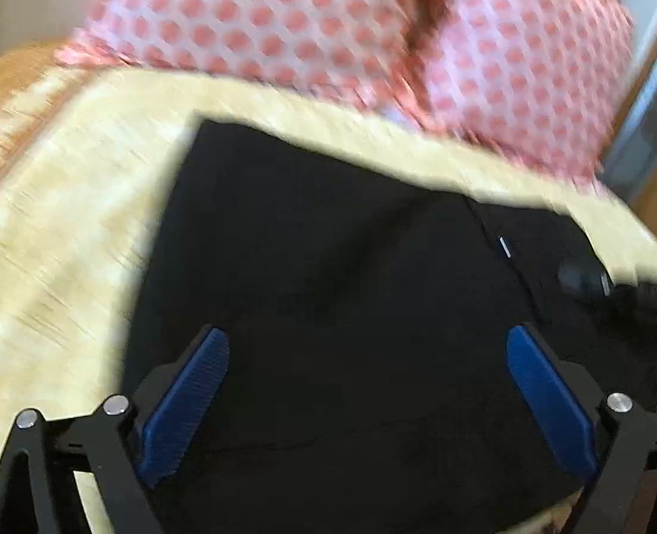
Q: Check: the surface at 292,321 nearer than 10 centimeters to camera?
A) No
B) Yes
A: A
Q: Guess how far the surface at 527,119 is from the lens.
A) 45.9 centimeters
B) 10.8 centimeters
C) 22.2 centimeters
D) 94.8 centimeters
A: A
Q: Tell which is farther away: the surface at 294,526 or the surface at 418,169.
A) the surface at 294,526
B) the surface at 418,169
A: B
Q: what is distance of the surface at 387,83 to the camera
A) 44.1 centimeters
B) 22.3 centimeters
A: A
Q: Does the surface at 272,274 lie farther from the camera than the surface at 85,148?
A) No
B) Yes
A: A
